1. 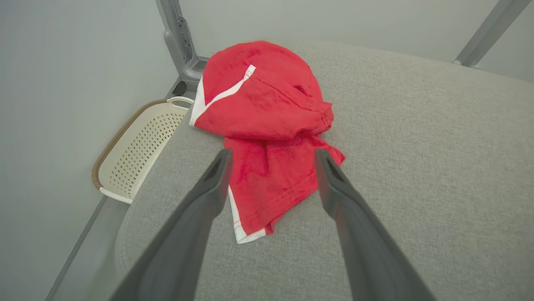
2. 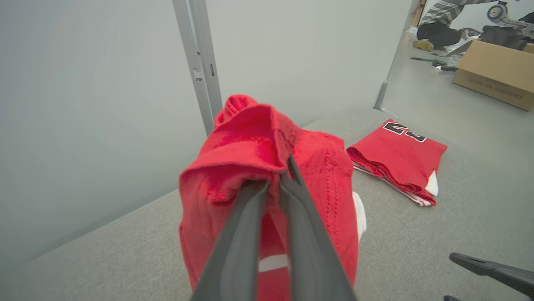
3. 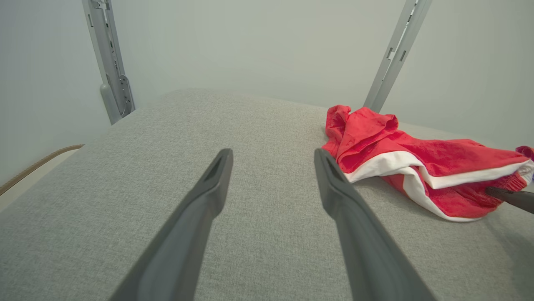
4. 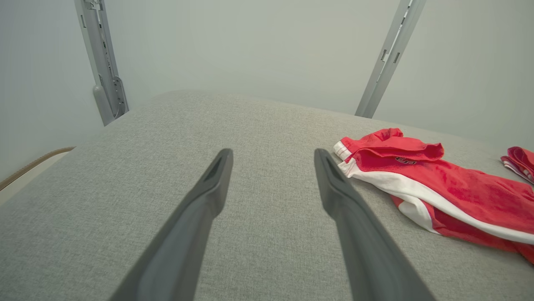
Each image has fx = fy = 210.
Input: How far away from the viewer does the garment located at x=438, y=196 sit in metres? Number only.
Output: 0.227
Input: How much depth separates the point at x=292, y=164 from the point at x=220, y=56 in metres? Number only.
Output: 0.444
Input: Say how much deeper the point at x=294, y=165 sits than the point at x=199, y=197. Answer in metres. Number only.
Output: 0.213
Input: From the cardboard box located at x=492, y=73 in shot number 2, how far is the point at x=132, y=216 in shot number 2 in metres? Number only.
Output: 2.704
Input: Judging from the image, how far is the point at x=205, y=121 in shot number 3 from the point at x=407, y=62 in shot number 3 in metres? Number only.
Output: 0.721
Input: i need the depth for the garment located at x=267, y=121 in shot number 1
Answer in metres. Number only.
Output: 0.234
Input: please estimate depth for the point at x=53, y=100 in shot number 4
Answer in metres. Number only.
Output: 0.533
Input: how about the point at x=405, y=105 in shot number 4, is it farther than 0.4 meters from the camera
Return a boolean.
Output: True
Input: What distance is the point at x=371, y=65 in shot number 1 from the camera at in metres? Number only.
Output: 0.361
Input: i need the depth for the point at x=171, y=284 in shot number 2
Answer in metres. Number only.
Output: 0.267
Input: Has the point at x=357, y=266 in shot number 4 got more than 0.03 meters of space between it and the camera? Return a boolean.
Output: True
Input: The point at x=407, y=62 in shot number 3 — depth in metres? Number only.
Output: 0.686
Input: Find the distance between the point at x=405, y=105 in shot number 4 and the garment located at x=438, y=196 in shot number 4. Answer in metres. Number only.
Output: 0.676
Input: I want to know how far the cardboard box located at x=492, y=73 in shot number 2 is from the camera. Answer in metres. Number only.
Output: 1.678
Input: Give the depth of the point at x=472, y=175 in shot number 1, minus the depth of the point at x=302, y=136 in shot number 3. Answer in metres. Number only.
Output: -0.117
